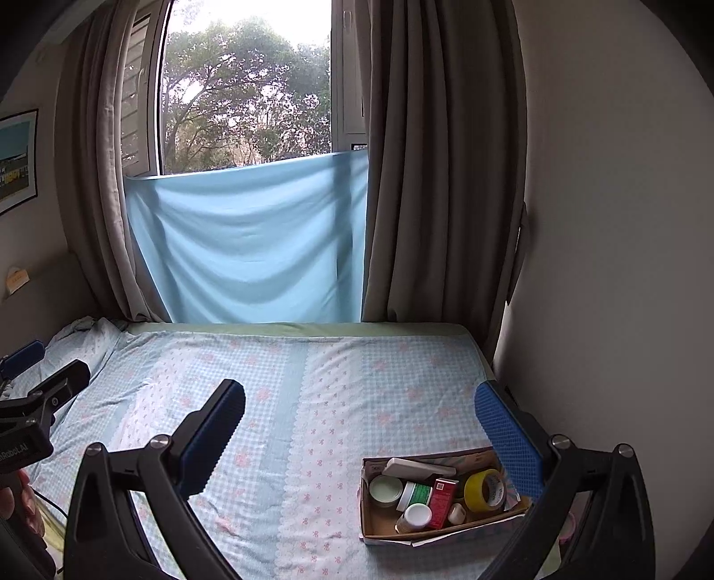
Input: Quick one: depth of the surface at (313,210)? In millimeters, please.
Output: Approximately 1063 mm
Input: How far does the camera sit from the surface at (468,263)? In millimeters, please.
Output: Approximately 976 mm
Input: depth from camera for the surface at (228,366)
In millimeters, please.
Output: Approximately 843 mm
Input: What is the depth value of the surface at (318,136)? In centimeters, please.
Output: Approximately 94 cm
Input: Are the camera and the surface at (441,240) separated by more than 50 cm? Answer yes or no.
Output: Yes
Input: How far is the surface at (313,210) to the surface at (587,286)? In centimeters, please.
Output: Approximately 100 cm
